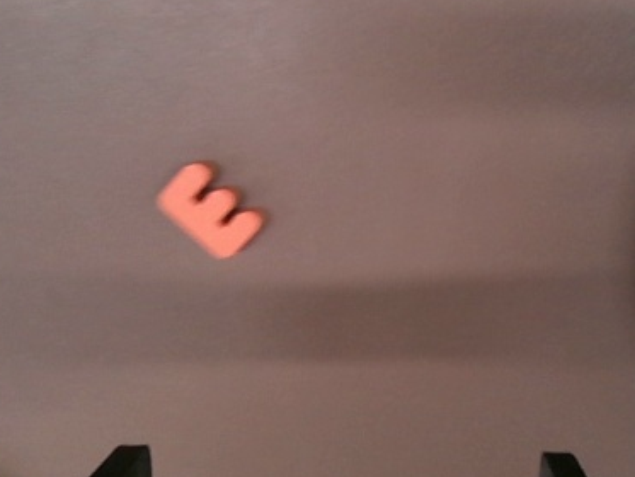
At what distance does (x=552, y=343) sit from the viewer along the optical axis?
9.34 inches

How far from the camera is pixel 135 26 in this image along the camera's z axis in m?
0.222

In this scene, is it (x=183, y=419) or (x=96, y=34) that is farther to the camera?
(x=183, y=419)

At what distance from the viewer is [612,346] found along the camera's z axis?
0.235 metres

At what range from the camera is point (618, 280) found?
22.7 cm

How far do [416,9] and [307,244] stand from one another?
88 millimetres

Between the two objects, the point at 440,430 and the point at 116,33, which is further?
the point at 440,430

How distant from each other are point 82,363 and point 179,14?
0.135 meters

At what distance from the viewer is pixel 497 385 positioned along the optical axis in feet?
0.803

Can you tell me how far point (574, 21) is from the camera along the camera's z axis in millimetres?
204

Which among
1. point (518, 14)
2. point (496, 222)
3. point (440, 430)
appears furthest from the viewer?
point (440, 430)

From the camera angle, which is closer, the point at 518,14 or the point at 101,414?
the point at 518,14

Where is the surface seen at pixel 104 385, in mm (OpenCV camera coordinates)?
(-81, 57, 264)

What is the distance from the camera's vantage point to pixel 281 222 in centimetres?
23.6

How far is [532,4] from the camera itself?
20.4 cm

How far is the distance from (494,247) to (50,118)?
15.9cm

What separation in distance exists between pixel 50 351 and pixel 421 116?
0.542ft

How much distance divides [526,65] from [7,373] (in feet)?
0.734

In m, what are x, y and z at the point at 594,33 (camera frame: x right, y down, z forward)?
(0.090, -0.066, 0.204)

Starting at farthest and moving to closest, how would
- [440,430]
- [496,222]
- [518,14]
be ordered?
[440,430] > [496,222] > [518,14]

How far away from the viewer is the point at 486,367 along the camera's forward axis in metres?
0.243

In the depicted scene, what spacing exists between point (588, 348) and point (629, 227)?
4.8cm

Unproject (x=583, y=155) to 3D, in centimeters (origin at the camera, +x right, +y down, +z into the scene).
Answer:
(9.0, -2.8, 21.6)
